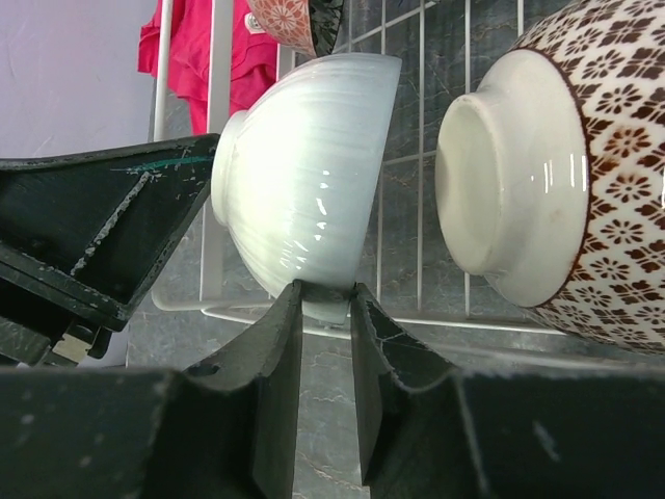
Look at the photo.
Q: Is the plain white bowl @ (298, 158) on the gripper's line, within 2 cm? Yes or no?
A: No
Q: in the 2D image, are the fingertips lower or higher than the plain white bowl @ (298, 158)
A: Lower
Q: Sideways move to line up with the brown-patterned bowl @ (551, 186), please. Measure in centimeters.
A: right 5.3
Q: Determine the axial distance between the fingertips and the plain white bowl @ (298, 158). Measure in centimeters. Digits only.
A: 2.6
